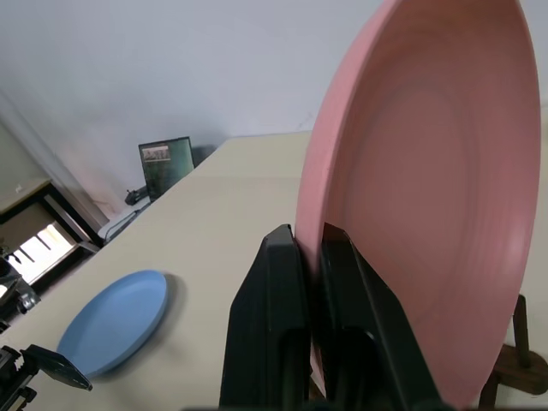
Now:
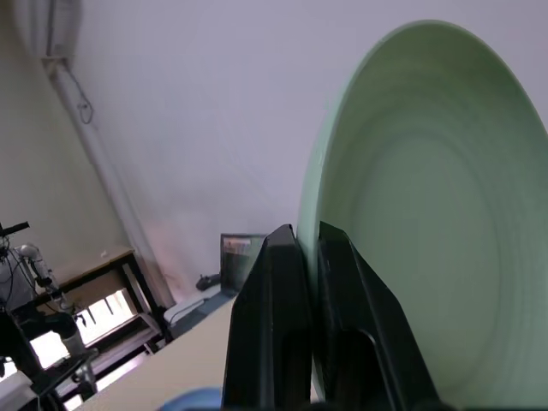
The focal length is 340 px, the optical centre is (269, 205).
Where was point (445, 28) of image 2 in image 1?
out of view
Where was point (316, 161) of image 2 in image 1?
moved
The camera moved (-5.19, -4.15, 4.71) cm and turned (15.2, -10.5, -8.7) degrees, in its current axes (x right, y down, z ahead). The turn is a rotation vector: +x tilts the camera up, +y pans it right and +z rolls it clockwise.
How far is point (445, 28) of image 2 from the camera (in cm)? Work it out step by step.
Same point in image 1: out of view, so can't triangulate
Estimated depth ~ 12.5 cm
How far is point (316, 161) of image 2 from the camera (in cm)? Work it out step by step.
Same point in image 1: it moved, so can't triangulate
Estimated depth ~ 8.4 cm
